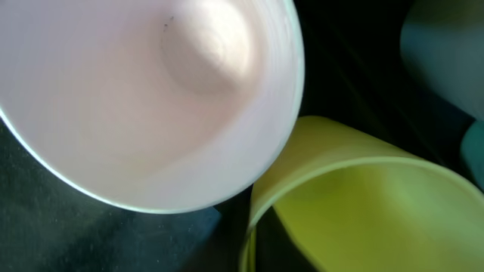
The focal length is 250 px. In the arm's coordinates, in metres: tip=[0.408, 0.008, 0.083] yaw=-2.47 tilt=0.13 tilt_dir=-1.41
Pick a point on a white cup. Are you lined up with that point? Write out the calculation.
White cup: at (184, 75)
Spot straight below the gripper: (237, 155)
Error right in the picture ~ -0.029 m
Error up in the picture ~ 0.052 m
Picture right, in the arm's axes = (cos(yaw), sin(yaw)) = (cos(-2.47), sin(-2.47)) = (-0.783, -0.622)
Picture up, in the arm's axes = (-sin(yaw), cos(yaw)) = (0.622, -0.783)
Move = error right * picture right + error up * picture up = -0.029 * (-0.783, -0.622) + 0.052 * (0.622, -0.783) = (0.055, -0.023) m
Target = tip + move = (0.408, 0.008) + (0.055, -0.023) = (0.463, -0.015) m
Distance to move = sqrt(0.055**2 + (-0.023)**2) = 0.060 m
Lined up (within 0.02 m)? 0.060 >= 0.02, so no
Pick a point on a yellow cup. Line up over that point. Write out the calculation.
Yellow cup: at (358, 222)
Spot straight below the gripper: (237, 155)
Error right in the picture ~ 0.068 m
Error up in the picture ~ -0.026 m
Picture right, in the arm's axes = (cos(yaw), sin(yaw)) = (cos(-2.47), sin(-2.47)) = (-0.783, -0.622)
Picture up, in the arm's axes = (-sin(yaw), cos(yaw)) = (0.622, -0.783)
Move = error right * picture right + error up * picture up = 0.068 * (-0.783, -0.622) + (-0.026) * (0.622, -0.783) = (-0.069, -0.022) m
Target = tip + move = (0.408, 0.008) + (-0.069, -0.022) = (0.339, -0.014) m
Distance to move = sqrt((-0.069)**2 + (-0.022)**2) = 0.072 m
Lined up before the move (within 0.02 m)? 0.072 >= 0.02, so no
